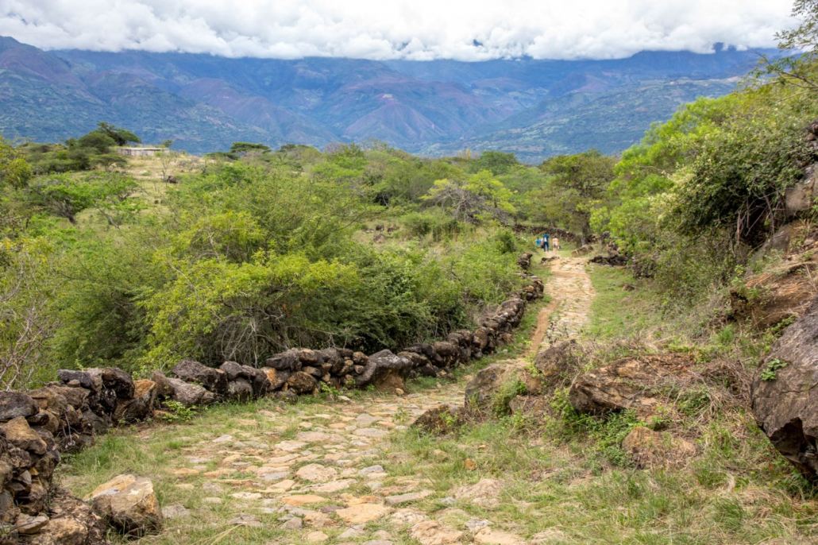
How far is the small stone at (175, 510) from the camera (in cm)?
373.2
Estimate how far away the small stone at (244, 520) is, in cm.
368.4
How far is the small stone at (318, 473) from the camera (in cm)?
488.7
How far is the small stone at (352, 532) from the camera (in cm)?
356.2
